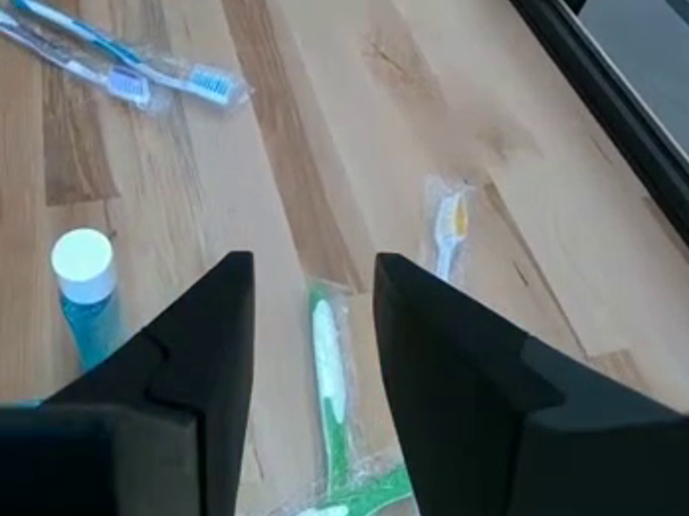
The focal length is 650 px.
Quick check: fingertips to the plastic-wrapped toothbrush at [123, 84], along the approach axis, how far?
Close to 0.312 m.

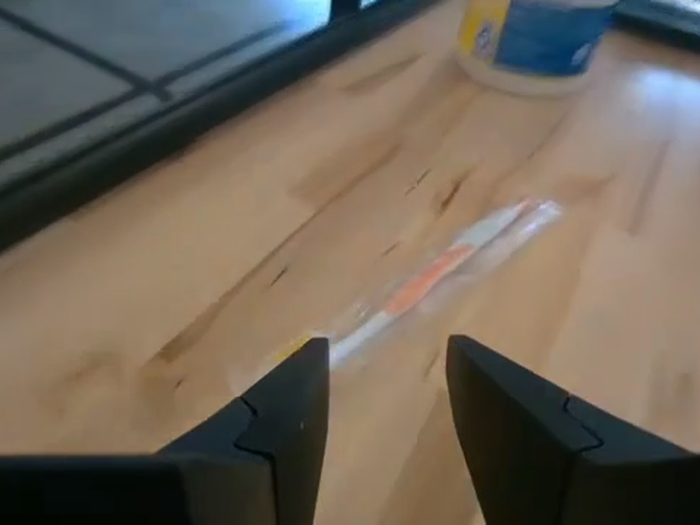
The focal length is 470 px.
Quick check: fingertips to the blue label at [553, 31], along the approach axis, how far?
Close to 0.262 m.

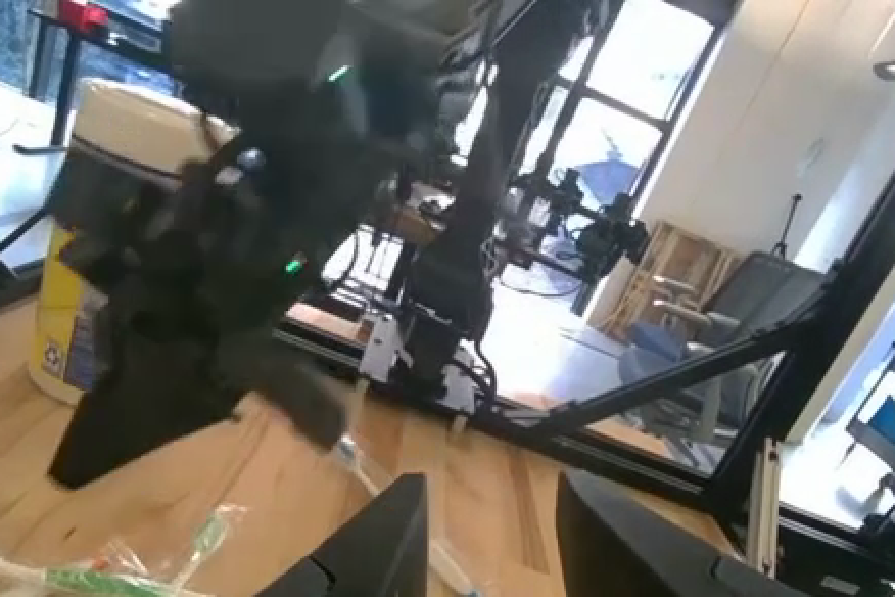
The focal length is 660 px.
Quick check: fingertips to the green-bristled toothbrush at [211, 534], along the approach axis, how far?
Close to 0.245 m.

